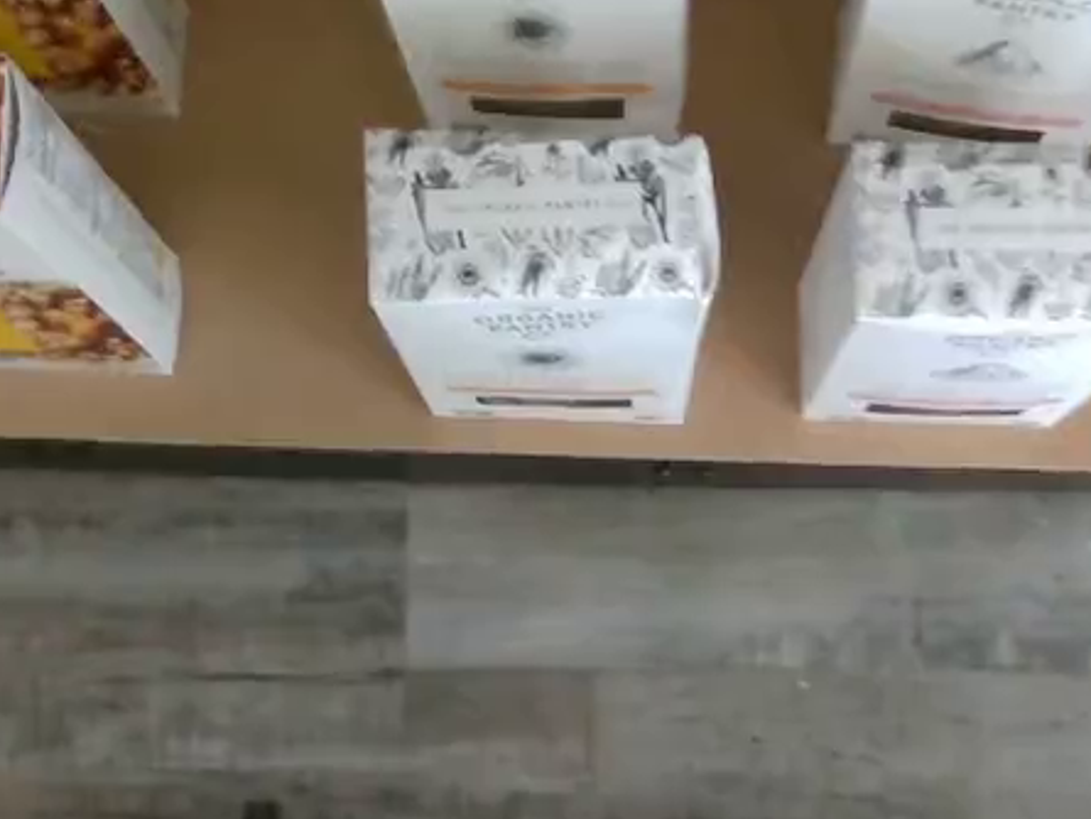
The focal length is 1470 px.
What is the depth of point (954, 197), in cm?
52.7
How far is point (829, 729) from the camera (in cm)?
75.8
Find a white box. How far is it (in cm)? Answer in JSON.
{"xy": [540, 273], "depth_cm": 52.3}
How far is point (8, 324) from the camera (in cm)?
62.1
